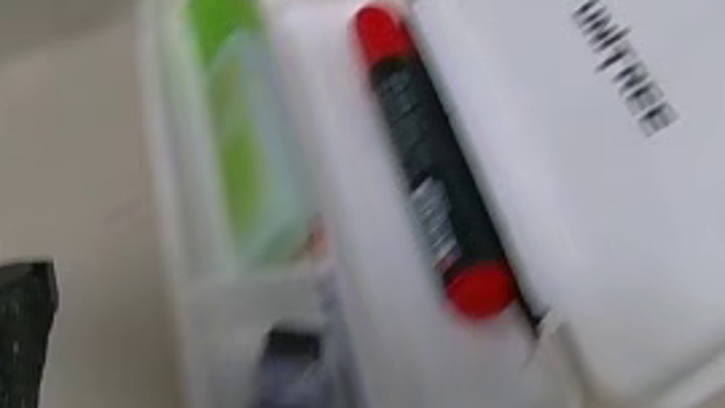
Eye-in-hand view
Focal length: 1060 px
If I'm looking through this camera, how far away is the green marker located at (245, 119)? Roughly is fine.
approx. 275 mm
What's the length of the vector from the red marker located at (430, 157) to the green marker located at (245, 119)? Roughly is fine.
approx. 49 mm
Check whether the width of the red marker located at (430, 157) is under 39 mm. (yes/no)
yes
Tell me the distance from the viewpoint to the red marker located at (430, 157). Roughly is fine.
approx. 276 mm
